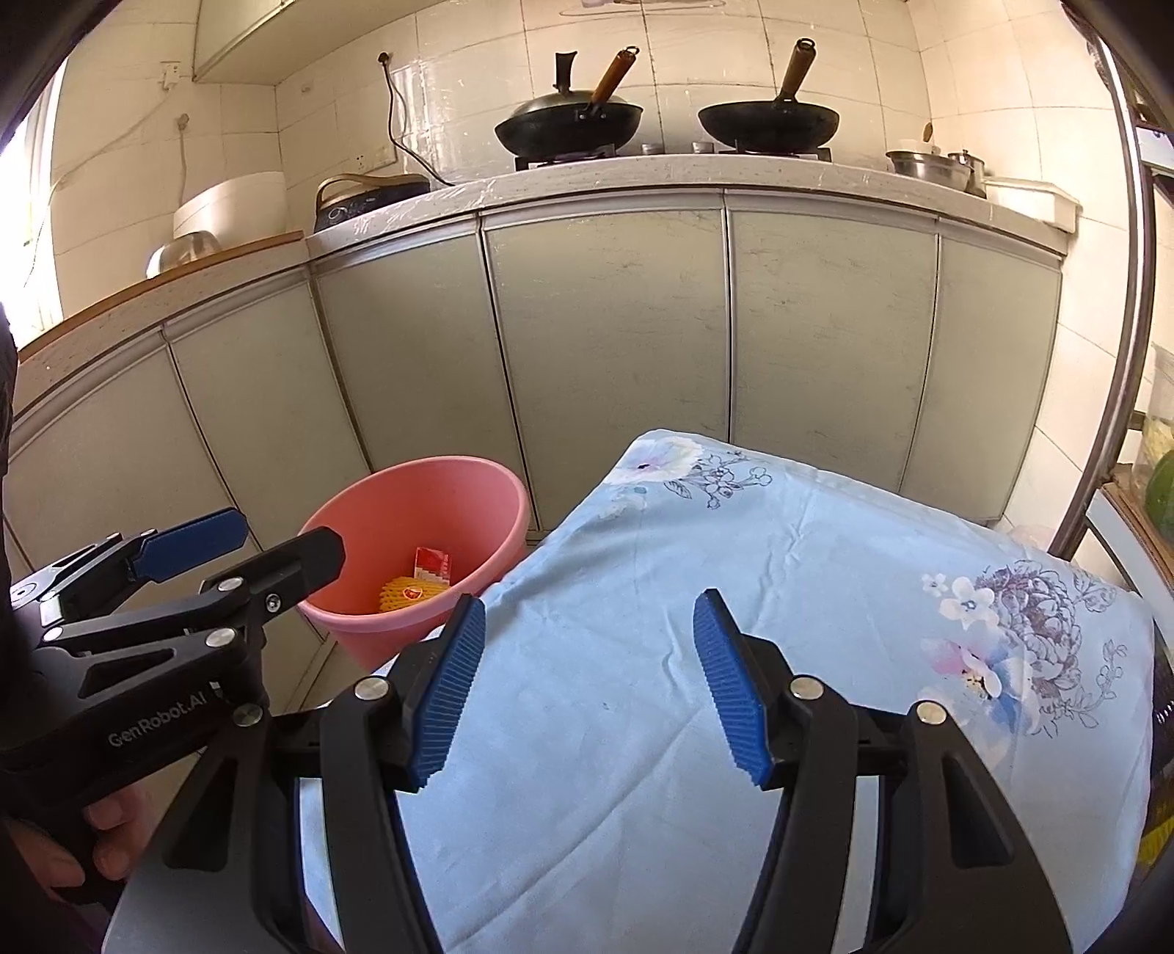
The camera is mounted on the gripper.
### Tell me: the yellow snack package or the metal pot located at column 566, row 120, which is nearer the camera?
the yellow snack package

